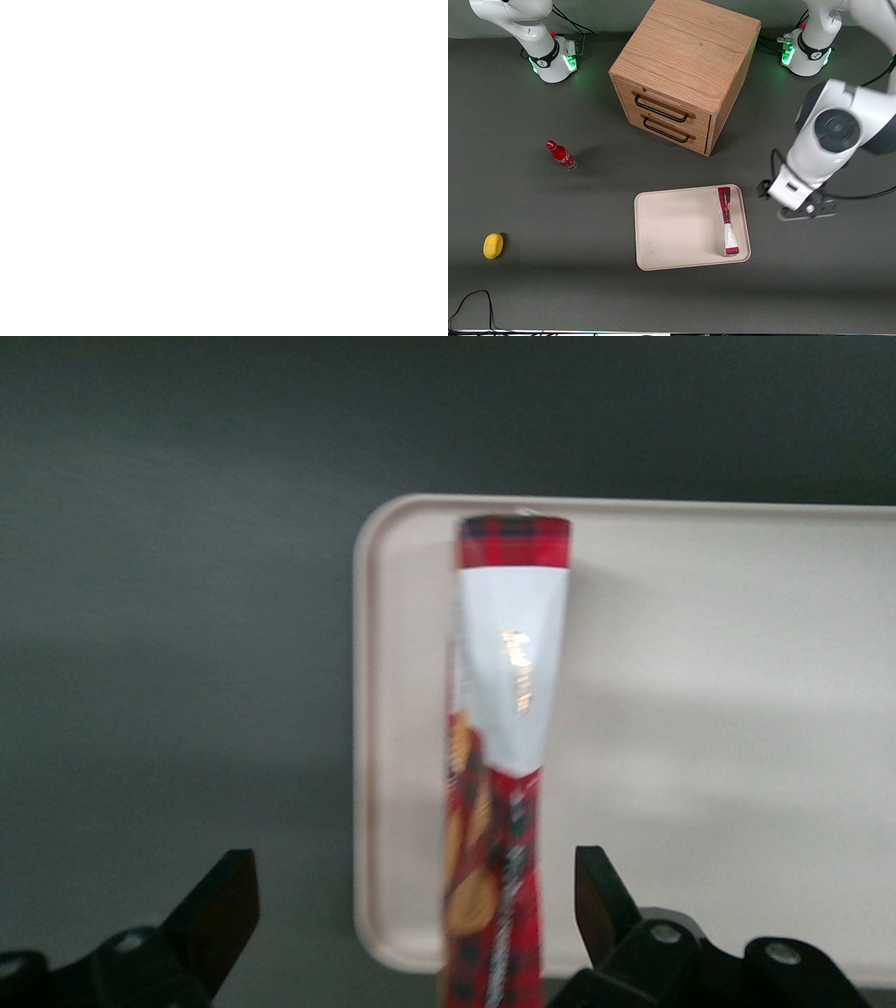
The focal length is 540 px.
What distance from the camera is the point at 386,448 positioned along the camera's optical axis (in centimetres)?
29.3

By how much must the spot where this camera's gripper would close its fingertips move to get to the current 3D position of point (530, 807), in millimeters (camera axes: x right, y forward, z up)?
(40, 31, 6)

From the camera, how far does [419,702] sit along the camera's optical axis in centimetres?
30.8

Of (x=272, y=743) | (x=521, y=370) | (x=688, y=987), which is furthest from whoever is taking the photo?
(x=272, y=743)

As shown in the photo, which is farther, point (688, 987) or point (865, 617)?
point (865, 617)

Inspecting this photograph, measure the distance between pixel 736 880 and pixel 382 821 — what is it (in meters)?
0.211

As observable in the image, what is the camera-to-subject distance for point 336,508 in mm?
297

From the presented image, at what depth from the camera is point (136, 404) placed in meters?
0.291

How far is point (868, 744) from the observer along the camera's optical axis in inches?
12.08

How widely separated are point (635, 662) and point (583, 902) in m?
0.193

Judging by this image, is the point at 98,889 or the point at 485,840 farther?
the point at 98,889

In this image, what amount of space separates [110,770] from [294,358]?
25.5 cm

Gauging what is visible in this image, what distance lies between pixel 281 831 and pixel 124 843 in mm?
96

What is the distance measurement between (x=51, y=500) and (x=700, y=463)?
355 millimetres

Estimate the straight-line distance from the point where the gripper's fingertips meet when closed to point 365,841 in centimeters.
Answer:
16.0

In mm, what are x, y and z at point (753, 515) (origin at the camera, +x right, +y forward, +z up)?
(163, 294, 89)

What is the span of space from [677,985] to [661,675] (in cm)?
23.5

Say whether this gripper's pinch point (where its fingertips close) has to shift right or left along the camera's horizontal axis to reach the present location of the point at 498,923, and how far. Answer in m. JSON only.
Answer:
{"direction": "right", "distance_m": 0.029}

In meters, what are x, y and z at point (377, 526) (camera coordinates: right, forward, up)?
(-0.040, 0.289, 0.081)

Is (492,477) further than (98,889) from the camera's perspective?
No

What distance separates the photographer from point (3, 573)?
0.303 metres

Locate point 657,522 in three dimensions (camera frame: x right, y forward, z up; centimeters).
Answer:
(11.2, 29.5, 8.5)

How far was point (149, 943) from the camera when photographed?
10.3 cm

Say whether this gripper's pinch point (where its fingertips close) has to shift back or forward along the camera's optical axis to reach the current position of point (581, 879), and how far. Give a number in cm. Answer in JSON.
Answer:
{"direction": "back", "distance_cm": 2.6}

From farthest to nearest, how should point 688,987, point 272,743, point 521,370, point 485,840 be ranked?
point 272,743 > point 521,370 > point 485,840 > point 688,987

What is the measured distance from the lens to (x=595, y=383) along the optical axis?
0.287 m

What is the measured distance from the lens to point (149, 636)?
1.005ft
